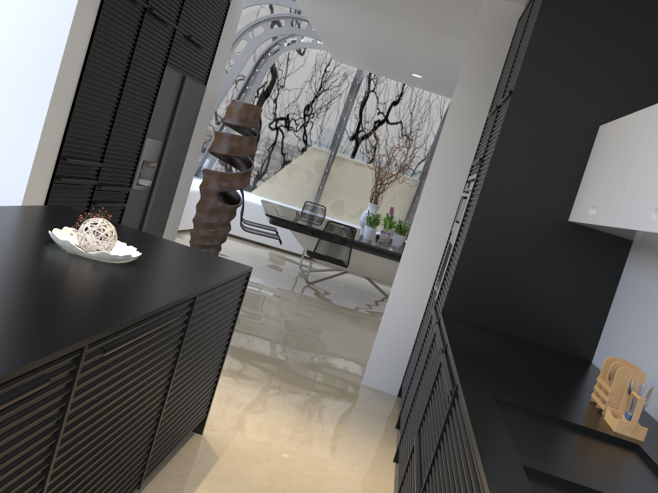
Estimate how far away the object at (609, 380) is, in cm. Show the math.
Edges: (632, 362), (592, 402)
Real size ≈ 20.6 cm
Apparent size = √((632 − 592)² + (402 − 362)²) = 57 px
Focal length ≈ 770 px
Distance = focal length × real size / apparent size = 770 × 20.6 / 57 = 278.3 cm
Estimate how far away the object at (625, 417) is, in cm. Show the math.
Edges: (632, 382), (618, 434)
Real size ≈ 18.1 cm
Apparent size = √((632 − 618)² + (434 − 382)²) = 54 px
Distance = focal length × real size / apparent size = 770 × 18.1 / 54 = 258.1 cm
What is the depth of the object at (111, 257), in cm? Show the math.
Edges: (48, 231), (139, 256)
Real size ≈ 34.7 cm
Apparent size = √((139 − 48)² + (256 − 231)²) = 94 px
Distance = focal length × real size / apparent size = 770 × 34.7 / 94 = 284.2 cm
